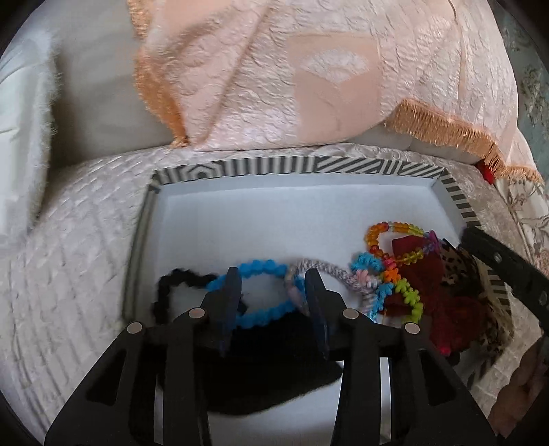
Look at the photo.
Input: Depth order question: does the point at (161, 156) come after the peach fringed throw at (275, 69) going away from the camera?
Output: yes
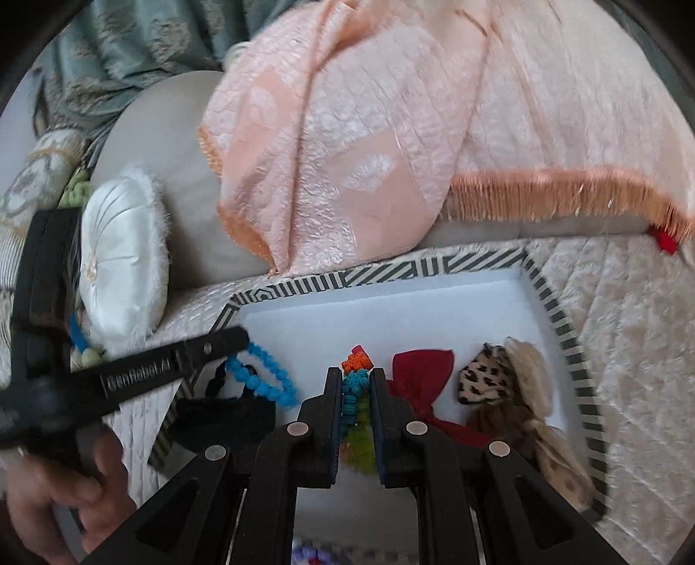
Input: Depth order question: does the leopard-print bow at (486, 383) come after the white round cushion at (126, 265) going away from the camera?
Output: no
